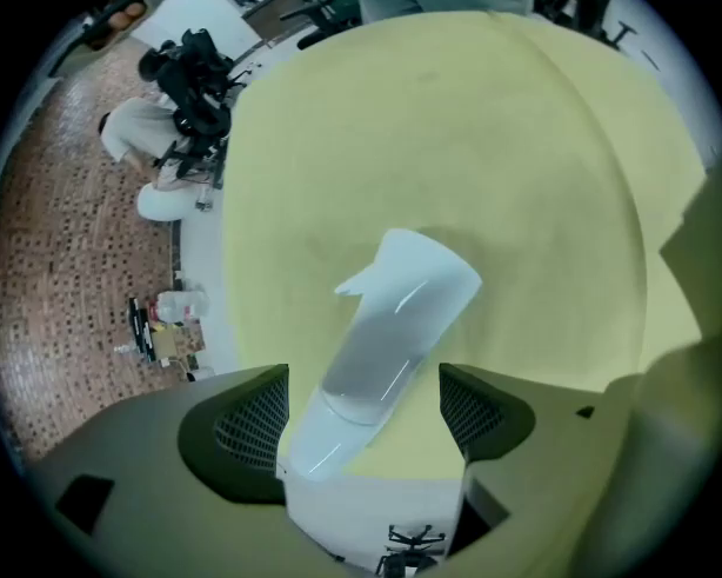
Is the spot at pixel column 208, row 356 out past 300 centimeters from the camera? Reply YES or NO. NO.
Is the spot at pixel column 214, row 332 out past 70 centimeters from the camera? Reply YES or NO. YES.
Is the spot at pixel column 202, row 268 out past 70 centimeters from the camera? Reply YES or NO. YES.
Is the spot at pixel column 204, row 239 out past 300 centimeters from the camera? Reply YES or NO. NO.
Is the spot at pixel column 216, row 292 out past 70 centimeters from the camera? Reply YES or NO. YES.
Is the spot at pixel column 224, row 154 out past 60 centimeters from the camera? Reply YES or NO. YES.
